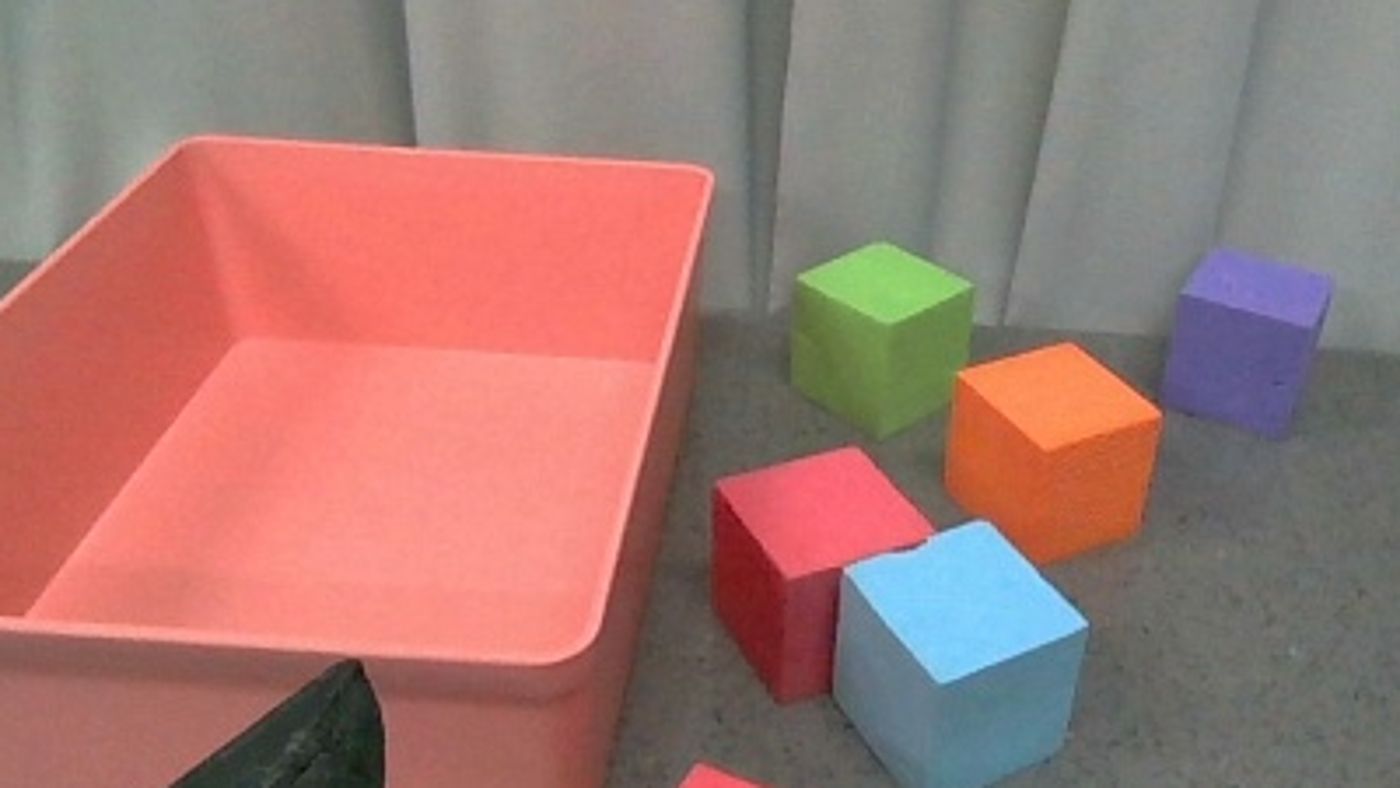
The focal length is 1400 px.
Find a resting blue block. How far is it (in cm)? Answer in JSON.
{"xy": [957, 642], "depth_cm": 43.0}
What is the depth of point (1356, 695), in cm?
51.2
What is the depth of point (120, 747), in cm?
37.9
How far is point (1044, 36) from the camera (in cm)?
66.3
